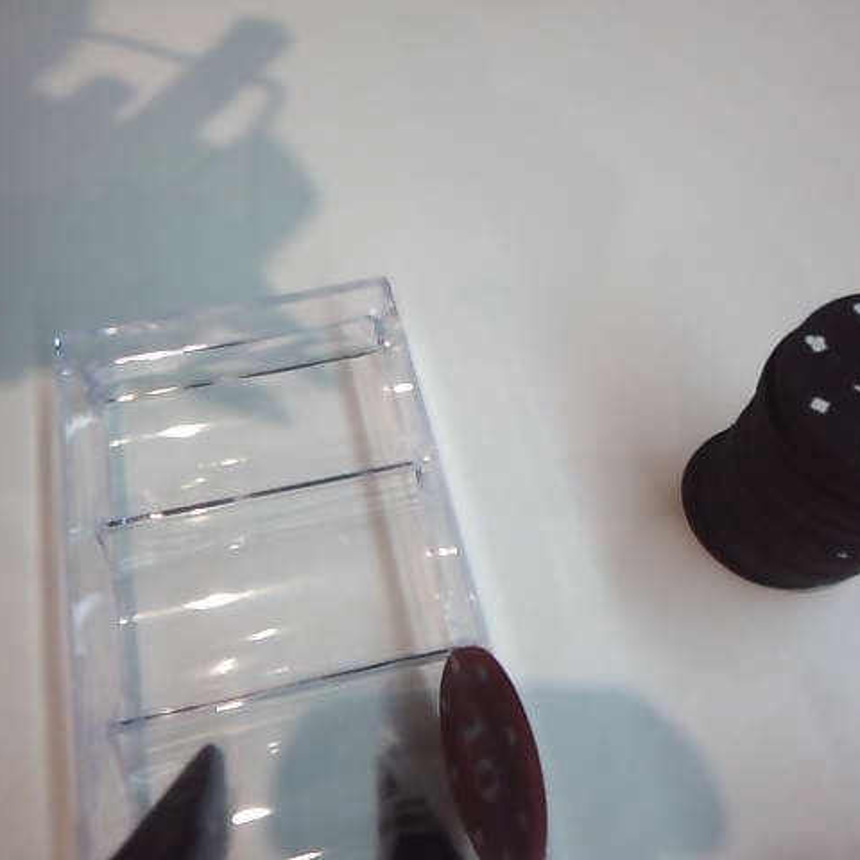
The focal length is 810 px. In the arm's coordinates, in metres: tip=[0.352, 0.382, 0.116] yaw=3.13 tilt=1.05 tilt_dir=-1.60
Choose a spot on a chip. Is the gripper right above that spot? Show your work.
Chip: at (491, 769)
Where the gripper would land: (321, 794)
Gap right in the image ≈ 0.029 m
Gap up in the image ≈ 0.003 m
Image right, in the arm's axes = (cos(yaw), sin(yaw)) = (cos(3.13), sin(3.13)) = (-1.000, 0.012)
Image up, in the arm's axes = (-sin(yaw), cos(yaw)) = (-0.012, -1.000)
Move = gap right · image right + gap up · image up = 0.029 · (-1.000, 0.012) + 0.003 · (-0.012, -1.000) = (-0.029, -0.003) m
Goal = tip + move = (0.352, 0.382) + (-0.029, -0.003) = (0.323, 0.379) m
Distance to move = √((-0.029)² + (-0.003)²) = 0.029 m
Lined up (within 0.02 m)? 0.029 ≥ 0.02, so no
